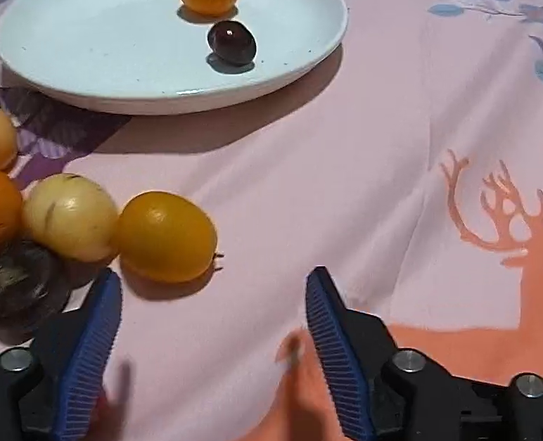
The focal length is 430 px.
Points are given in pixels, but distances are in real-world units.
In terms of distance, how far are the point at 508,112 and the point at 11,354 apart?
292mm

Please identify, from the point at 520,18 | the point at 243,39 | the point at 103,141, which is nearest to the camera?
the point at 103,141

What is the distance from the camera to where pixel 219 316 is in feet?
0.550

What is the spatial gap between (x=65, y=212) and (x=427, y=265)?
15.8cm

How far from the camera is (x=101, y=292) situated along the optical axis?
9.9 cm

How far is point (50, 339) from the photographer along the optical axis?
0.080m

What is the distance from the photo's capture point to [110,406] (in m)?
0.141

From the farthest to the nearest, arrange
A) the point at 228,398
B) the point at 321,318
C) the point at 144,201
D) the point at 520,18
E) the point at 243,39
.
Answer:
the point at 520,18
the point at 243,39
the point at 144,201
the point at 228,398
the point at 321,318

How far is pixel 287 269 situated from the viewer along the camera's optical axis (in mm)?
182

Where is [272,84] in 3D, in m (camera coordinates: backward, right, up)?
(-0.224, 0.001, 0.072)

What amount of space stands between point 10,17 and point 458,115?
31.9 centimetres

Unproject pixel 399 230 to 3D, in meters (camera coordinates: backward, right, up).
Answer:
(-0.186, 0.057, -0.005)

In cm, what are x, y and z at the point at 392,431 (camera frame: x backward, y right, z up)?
(-6.8, 2.2, -3.7)

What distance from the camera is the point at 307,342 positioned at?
15.5cm

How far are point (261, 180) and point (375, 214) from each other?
0.058 meters

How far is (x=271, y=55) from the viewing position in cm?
27.8

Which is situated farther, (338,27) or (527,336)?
(338,27)

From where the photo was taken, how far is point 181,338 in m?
0.160

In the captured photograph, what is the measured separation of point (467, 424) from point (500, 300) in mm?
130

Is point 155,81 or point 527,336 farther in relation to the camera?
point 155,81

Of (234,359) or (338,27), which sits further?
(338,27)

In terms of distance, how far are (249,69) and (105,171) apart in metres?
0.115

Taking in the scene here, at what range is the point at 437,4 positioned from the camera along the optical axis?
36.8 cm
